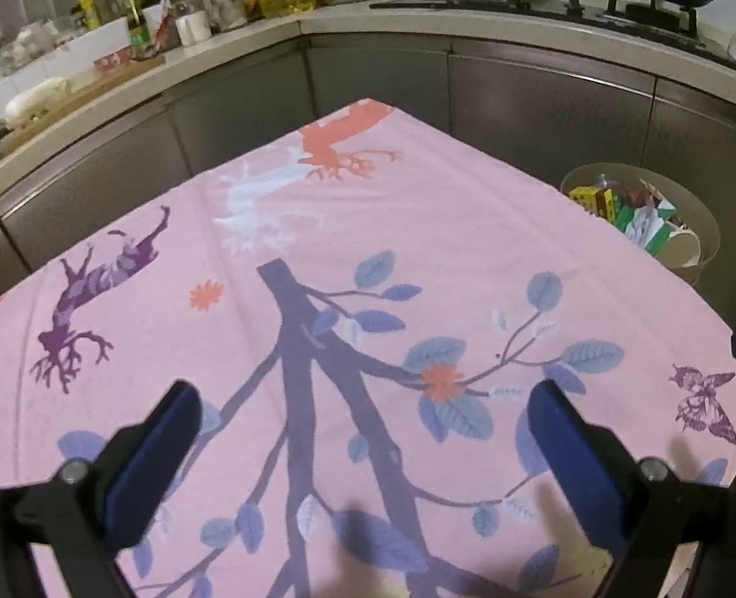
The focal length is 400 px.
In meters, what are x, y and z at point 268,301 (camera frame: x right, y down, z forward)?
(-0.077, 0.003, 0.305)

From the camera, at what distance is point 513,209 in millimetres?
341

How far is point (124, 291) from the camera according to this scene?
33.5 centimetres

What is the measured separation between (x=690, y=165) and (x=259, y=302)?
0.653 meters

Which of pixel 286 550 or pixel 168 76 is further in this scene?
pixel 168 76

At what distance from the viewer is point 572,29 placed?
17.54 inches

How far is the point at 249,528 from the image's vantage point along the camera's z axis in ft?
0.638

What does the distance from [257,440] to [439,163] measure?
1.059ft

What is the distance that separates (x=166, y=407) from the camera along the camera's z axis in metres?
0.093

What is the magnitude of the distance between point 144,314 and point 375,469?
238 mm

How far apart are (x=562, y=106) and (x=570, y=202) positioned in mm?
346

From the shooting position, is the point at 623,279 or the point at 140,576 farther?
the point at 623,279

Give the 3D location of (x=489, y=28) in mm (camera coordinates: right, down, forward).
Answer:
(205, -445, 531)

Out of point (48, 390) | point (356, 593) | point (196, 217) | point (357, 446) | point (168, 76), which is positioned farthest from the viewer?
point (168, 76)

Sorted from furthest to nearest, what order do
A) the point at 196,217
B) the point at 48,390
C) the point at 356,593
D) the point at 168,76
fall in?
1. the point at 168,76
2. the point at 196,217
3. the point at 48,390
4. the point at 356,593

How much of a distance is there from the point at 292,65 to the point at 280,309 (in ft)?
2.463

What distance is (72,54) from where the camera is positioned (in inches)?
28.30

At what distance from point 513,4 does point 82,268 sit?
2.734 feet

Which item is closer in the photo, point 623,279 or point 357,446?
point 357,446

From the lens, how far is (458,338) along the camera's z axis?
0.867ft

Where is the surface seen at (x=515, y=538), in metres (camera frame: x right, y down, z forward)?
(0.080, 0.130, 0.178)

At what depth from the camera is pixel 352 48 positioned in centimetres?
73.2

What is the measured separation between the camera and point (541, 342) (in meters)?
0.254
